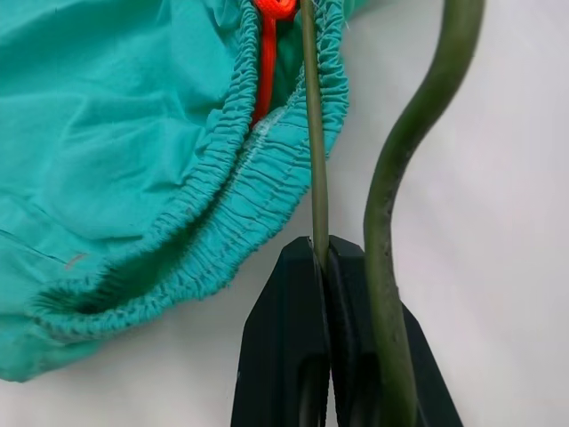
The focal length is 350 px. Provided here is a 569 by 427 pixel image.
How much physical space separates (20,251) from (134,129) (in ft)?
0.192

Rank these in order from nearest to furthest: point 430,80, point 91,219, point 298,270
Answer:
1. point 430,80
2. point 298,270
3. point 91,219

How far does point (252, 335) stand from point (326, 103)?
0.190ft

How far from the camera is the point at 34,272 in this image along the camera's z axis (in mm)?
116

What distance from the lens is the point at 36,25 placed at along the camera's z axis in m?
0.152

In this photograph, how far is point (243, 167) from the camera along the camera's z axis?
3.76 inches

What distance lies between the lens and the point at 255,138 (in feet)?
0.317

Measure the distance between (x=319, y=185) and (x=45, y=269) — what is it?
0.098 meters

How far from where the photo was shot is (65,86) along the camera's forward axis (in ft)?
0.484

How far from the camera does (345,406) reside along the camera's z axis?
0.202 ft

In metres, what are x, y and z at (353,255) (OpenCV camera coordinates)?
(0.015, 0.009, 0.075)

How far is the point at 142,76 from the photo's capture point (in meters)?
0.144

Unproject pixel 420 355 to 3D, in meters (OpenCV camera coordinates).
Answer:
(0.024, 0.025, 0.061)

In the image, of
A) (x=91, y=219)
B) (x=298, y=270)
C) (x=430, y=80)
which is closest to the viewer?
(x=430, y=80)

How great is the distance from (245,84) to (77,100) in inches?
3.19

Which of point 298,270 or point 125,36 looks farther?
point 125,36

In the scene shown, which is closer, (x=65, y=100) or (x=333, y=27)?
(x=333, y=27)

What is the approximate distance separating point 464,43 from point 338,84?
0.046 m

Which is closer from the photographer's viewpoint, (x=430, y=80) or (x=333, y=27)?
(x=430, y=80)

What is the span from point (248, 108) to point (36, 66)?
11.2 centimetres

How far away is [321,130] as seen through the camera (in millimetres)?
81

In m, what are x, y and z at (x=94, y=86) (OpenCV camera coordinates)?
(-0.078, -0.052, 0.146)

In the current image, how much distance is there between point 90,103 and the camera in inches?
5.46
